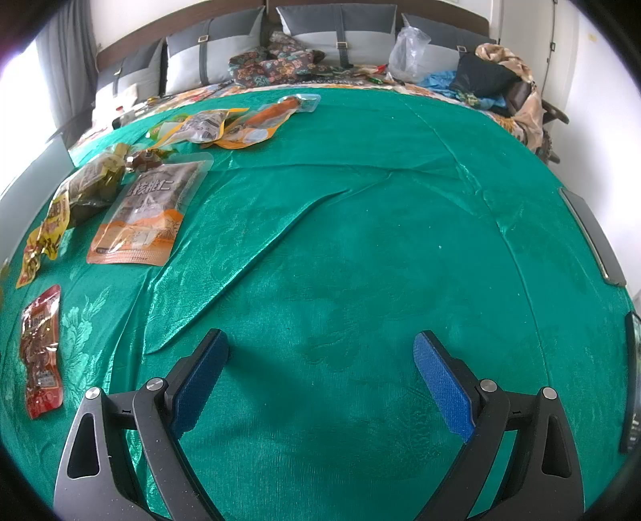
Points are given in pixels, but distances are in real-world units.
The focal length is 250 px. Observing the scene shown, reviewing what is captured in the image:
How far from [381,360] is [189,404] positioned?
0.086 metres

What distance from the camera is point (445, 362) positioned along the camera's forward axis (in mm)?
80

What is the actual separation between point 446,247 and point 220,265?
0.148 meters

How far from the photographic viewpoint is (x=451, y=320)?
4.70 inches

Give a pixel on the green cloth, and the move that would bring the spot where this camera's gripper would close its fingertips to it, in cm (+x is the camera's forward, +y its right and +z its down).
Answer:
(361, 249), offset (2.2, 2.7, -4.6)

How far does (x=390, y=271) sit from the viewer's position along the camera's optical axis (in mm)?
140

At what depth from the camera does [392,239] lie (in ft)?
0.510

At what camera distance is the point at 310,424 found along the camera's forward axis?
93 millimetres

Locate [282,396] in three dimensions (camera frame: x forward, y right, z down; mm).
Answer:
(100, -15, 60)

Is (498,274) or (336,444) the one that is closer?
(336,444)

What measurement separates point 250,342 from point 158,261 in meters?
0.094

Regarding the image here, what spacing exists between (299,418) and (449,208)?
0.181 metres

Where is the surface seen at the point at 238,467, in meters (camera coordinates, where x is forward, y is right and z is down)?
(0.079, -0.034, 0.090)

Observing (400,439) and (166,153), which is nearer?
(400,439)

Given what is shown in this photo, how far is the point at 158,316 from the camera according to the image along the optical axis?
0.407ft

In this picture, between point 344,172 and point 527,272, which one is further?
point 344,172

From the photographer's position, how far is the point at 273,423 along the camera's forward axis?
9.3 cm

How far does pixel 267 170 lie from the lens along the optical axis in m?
0.210
